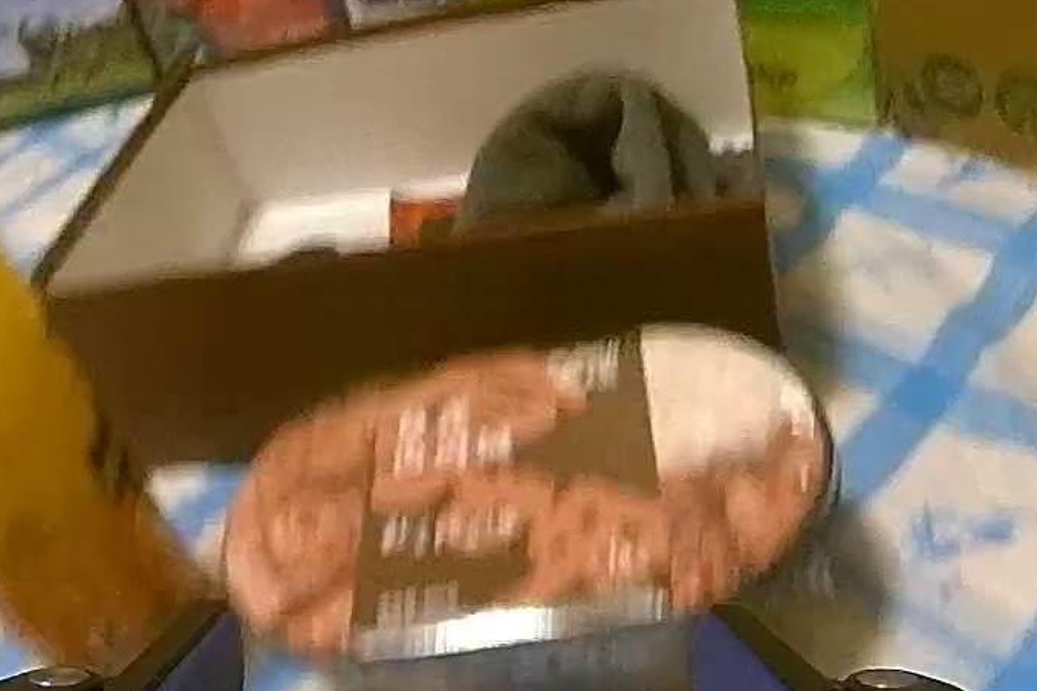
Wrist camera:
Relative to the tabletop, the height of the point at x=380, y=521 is 3.3 inches.
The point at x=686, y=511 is 3.2 inches above the tabletop.
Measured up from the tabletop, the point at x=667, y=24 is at 3.2 inches.
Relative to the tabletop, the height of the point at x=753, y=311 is 2.5 inches.
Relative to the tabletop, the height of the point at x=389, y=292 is 3.8 inches.
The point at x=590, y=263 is 3.8 inches above the tabletop.
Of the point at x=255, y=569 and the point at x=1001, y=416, the point at x=1001, y=416 is lower.
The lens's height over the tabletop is 14.0 inches.
